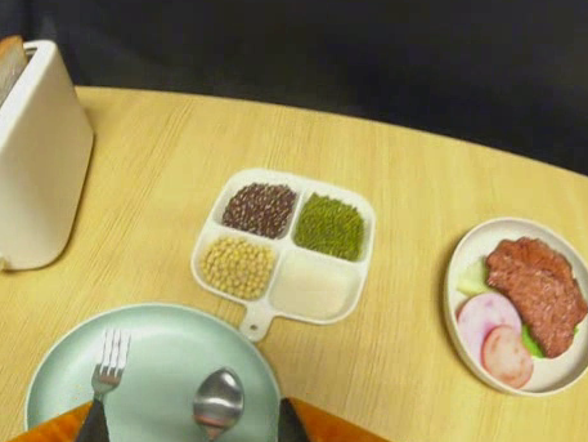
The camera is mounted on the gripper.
Input: So how far away from us is the fork @ <111, 361> in this picture? [millimeters] Number only.
Output: 314
Input: farther from camera: the white toaster @ <3, 169> or the spot at <498, 23>?
Output: spot at <498, 23>
Input: camera to the pale green plate @ <157, 407> distance pls
[millimeters] Number only.
Output: 297
Input: Distance of the spot at <290, 5> from the lens? [millimeters] Number only.
Output: 470
Input: Depth to the spoon @ <210, 413>, please. [millimeters] Number only.
Output: 297
Input: At what distance from the camera does the spot at <115, 325> appear? [millimeters] Number only.
Output: 327
Input: So which is further, the spot at <111, 248> or the spot at <341, 391>?
Output: spot at <111, 248>
Input: Tell me how far into the scene the spot at <534, 257> sits, measured from the camera. [millimeters] Number only.
Output: 400
